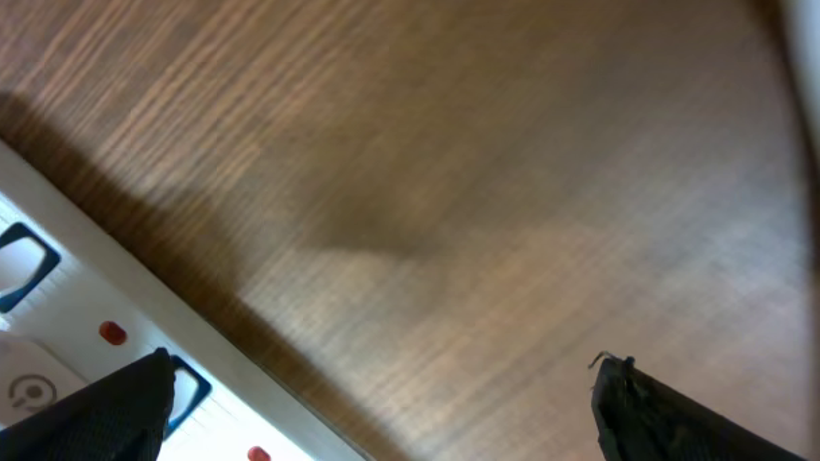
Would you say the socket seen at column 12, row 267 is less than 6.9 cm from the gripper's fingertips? No.
